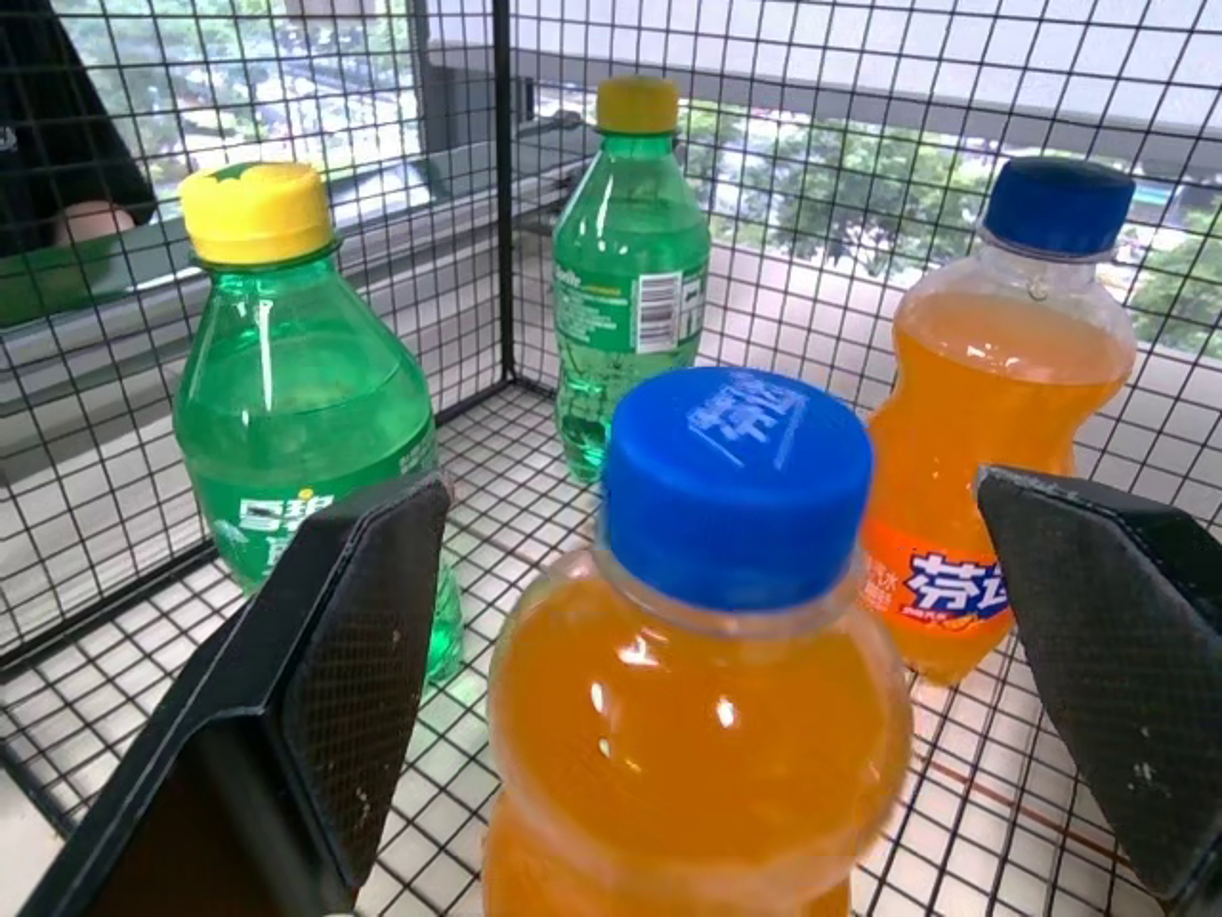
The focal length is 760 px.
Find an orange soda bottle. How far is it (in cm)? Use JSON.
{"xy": [709, 669], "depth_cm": 8.6}
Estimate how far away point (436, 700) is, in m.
0.237
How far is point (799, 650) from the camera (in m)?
0.088
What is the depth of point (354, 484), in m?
0.178
